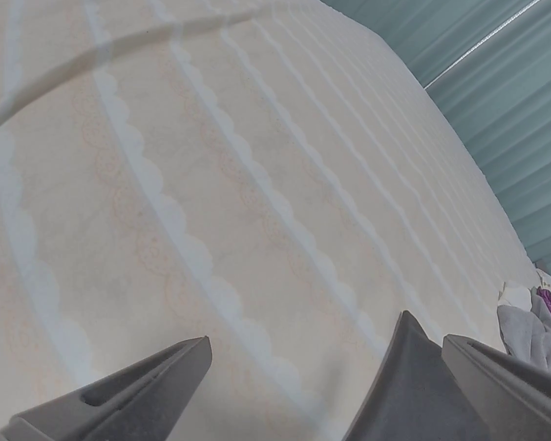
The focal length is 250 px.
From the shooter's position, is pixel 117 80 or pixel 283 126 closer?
pixel 117 80

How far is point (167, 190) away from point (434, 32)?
166.7 cm

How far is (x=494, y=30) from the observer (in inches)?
31.98

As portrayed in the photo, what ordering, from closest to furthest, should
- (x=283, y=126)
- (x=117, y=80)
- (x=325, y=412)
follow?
(x=325, y=412), (x=117, y=80), (x=283, y=126)

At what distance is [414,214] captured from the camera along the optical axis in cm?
30.5

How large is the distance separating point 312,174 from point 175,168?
12.1 centimetres

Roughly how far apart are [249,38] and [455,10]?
1.49 meters

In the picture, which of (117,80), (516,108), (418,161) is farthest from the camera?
(516,108)

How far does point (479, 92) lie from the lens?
3.303 ft

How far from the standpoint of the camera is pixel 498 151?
1043 millimetres

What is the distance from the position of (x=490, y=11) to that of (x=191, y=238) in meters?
1.73

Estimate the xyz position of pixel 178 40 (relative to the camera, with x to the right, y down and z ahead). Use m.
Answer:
(-0.103, -0.175, 0.217)

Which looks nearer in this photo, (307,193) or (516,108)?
(307,193)

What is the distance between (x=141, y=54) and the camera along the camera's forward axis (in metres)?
0.19

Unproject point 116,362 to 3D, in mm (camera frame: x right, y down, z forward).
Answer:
(-76, 64, 101)

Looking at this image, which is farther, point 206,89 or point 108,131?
point 206,89

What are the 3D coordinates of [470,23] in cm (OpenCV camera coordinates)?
(99.9, -109.8, 88.5)

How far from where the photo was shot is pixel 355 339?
171 millimetres

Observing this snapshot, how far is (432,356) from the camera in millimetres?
182

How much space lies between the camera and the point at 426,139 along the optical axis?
1.722 feet

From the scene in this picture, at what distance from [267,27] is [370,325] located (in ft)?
1.36

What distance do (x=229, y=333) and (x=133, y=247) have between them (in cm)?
6.8

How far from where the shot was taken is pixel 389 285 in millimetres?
216
